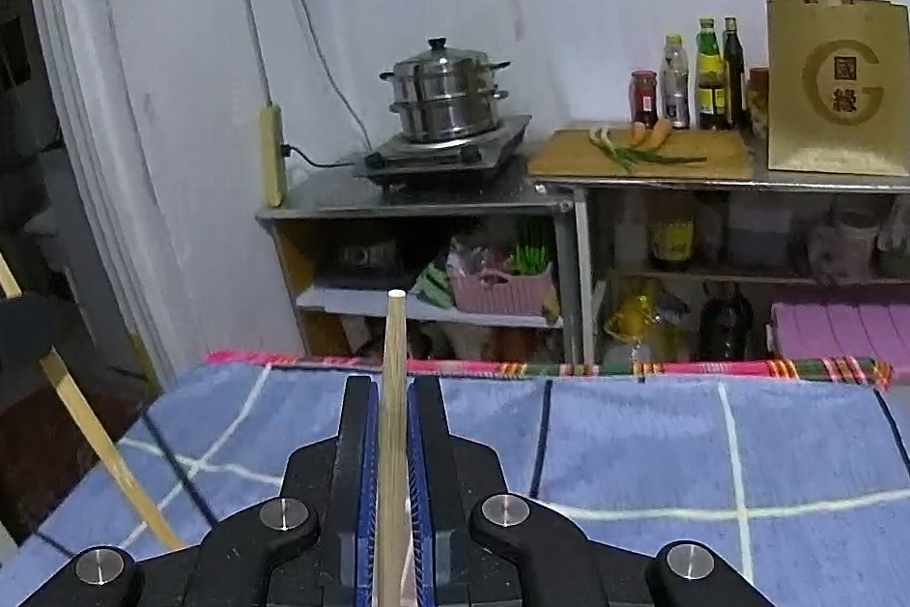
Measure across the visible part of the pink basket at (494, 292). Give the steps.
Physical size ≈ 22.1 cm
Edge pixels: (453, 296), (554, 290)
Size in pixels = sqrt((554 - 453)^2 + (296 - 290)^2) = 101 px
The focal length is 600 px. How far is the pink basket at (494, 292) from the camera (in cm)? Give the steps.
Distance = focal length * physical size / size in pixels = 600 * 22.1 / 101 = 131.3 cm
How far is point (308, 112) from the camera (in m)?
1.558
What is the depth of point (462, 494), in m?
0.084
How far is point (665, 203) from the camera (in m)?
1.305
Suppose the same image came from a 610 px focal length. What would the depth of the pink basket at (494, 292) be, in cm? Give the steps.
Distance = focal length * physical size / size in pixels = 610 * 22.1 / 101 = 133.5 cm
